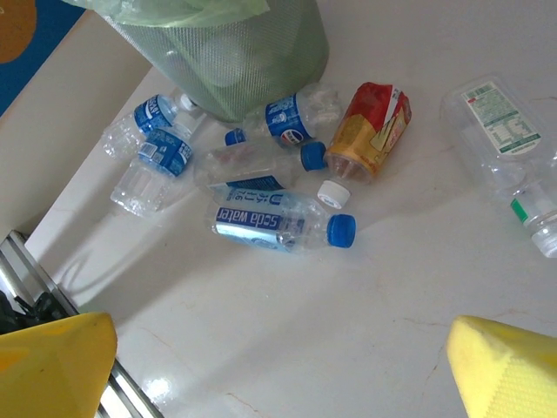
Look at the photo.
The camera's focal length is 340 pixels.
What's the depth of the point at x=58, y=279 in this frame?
Roughly 53.6cm.
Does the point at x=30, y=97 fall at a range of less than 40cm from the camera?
No.
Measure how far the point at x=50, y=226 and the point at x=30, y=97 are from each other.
Roughly 23.1cm.
